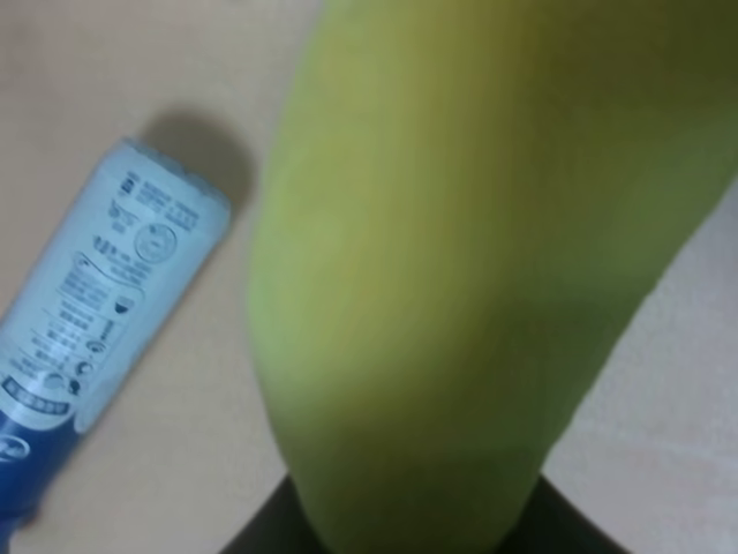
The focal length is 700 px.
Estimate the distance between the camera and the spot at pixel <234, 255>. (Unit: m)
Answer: Somewhere near 0.297 m.
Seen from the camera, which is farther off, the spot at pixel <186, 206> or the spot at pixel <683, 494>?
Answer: The spot at pixel <683, 494> is the more distant one.
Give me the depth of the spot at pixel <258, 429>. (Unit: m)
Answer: Roughly 0.304 m from the viewpoint.
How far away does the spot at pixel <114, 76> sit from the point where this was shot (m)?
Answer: Its depth is about 0.288 m.
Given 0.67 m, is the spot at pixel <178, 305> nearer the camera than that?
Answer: Yes.
